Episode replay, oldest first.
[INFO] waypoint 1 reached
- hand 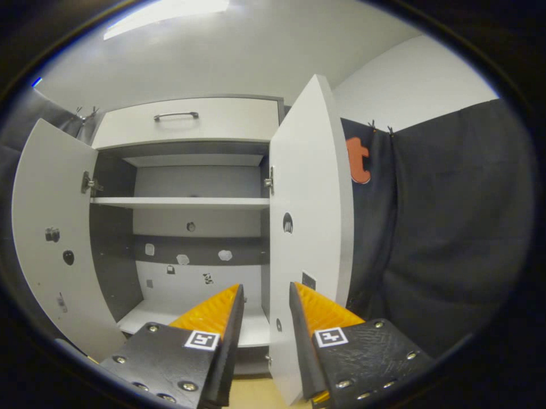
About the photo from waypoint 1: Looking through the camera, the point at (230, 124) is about 39 cm away.
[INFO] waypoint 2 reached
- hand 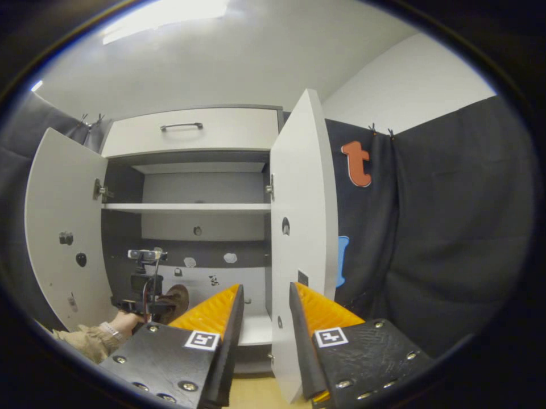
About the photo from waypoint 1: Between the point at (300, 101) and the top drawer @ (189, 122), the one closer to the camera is the point at (300, 101).
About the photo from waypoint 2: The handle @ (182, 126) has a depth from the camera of 40 cm.
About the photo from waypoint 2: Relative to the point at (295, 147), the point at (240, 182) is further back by 42 cm.
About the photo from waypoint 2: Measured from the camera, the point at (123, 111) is 139 cm away.
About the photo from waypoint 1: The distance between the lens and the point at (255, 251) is 62 cm.
